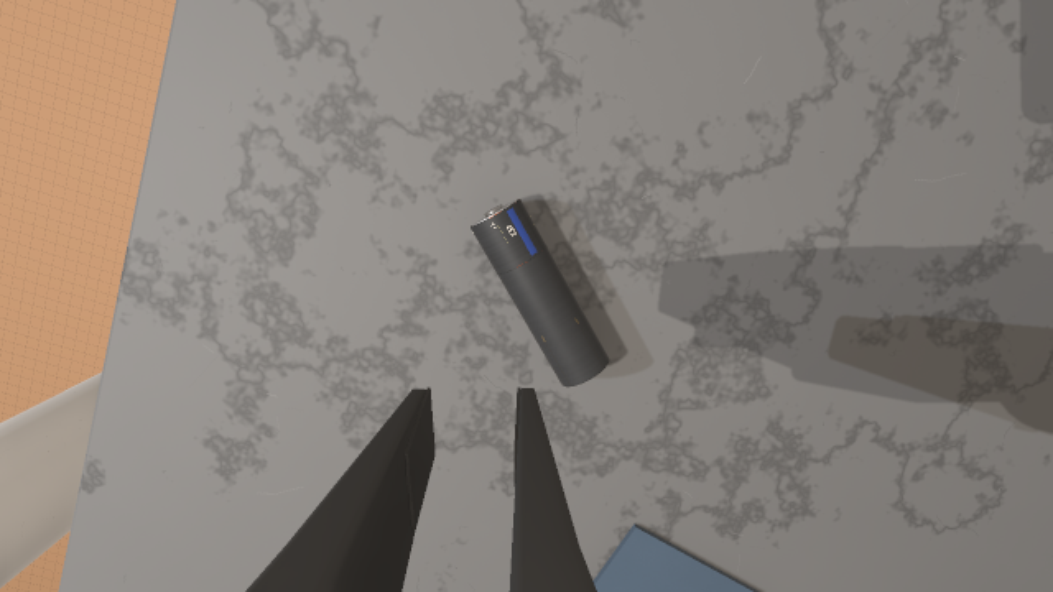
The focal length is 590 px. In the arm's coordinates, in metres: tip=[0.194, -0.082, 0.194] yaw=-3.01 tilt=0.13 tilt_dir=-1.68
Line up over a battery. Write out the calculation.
Battery: pixel (540, 293)
Going straight down, the gripper lands at: (493, 298)
Gap right in the picture ≈ 0.017 m
Gap up in the picture ≈ 0.007 m
Picture right, in the arm's axes = (cos(yaw), sin(yaw)) = (cos(-3.01), sin(-3.01)) = (-0.991, -0.131)
Picture up, in the arm's axes = (-sin(yaw), cos(yaw)) = (0.131, -0.991)
Move = gap right · picture right + gap up · picture up = 0.017 · (-0.991, -0.131) + 0.007 · (0.131, -0.991) = (-0.016, -0.009) m
New position = tip + move = (0.194, -0.082) + (-0.016, -0.009) = (0.178, -0.091) m
Distance to move = √((-0.016)² + (-0.009)²) = 0.018 m
Already lined up (within 0.02 m)? 0.018 < 0.02, so yes
